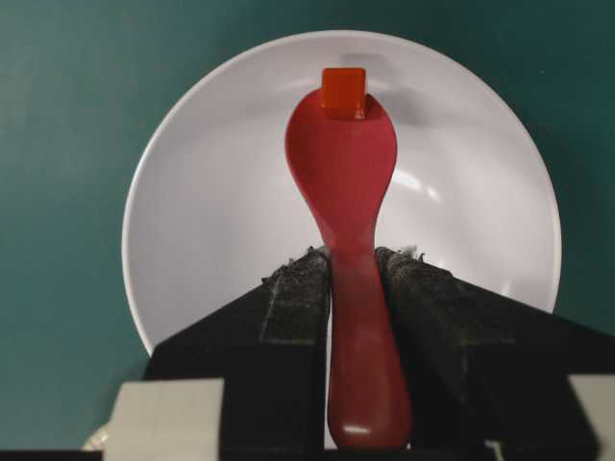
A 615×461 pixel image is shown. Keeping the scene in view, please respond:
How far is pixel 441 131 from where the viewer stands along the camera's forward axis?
0.252 m

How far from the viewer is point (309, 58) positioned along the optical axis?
0.238 m

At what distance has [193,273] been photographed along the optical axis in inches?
10.03

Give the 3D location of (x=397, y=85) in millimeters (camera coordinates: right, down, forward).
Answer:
(37, -60, 244)

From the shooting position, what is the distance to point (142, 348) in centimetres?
30.1

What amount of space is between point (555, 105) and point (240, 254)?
0.514 ft

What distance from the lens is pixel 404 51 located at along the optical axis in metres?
0.225

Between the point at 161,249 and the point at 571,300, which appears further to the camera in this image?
the point at 571,300

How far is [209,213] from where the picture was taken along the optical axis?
0.261m

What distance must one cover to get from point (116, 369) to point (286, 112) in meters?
0.149

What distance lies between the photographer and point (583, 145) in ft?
0.921

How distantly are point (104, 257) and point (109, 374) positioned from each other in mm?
56

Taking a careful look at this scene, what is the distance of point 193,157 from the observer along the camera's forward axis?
25.0cm

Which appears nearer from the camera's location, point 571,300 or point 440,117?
point 440,117

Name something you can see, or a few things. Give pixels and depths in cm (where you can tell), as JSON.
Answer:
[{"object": "pink spoon", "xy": [343, 163]}, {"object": "red block", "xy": [343, 91]}, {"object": "white bowl", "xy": [211, 192], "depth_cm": 26.0}]

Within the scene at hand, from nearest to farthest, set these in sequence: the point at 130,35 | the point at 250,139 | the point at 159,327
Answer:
the point at 159,327
the point at 250,139
the point at 130,35

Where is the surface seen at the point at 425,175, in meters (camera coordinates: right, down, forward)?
(0.053, -0.028, 0.270)

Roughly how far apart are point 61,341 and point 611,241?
26.3 centimetres
